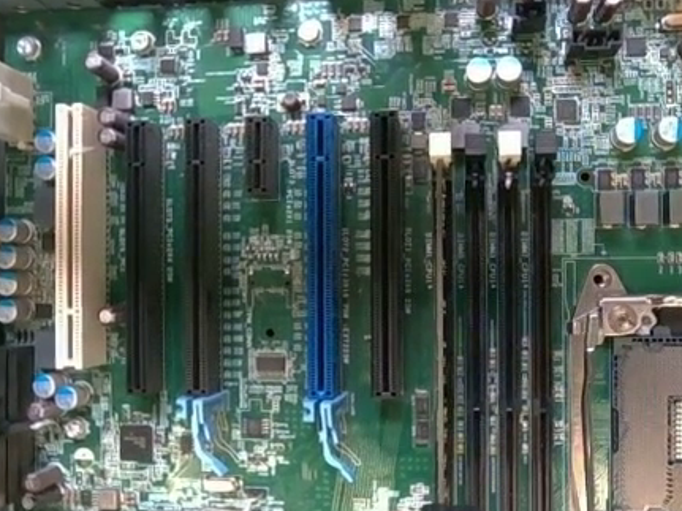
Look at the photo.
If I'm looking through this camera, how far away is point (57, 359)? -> 8.1 in.
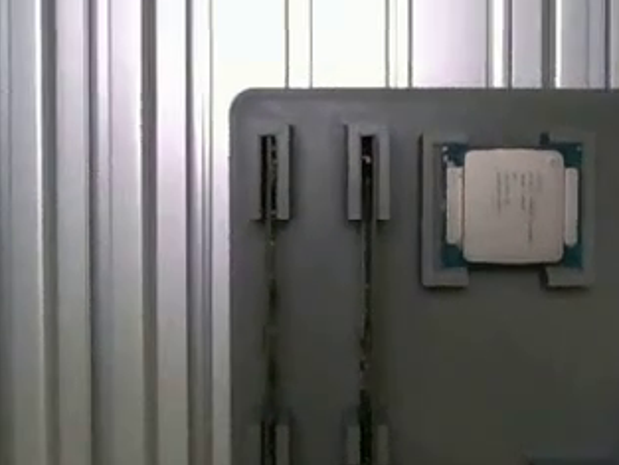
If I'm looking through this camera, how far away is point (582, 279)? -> 11.5 in.
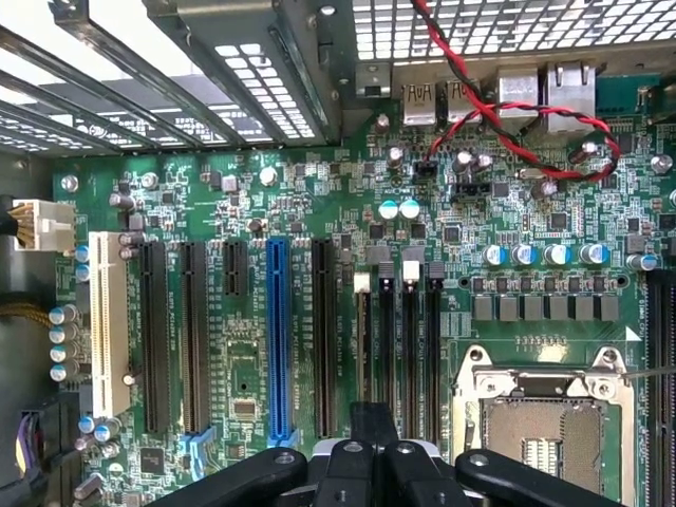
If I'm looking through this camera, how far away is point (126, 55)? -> 4.1 in.
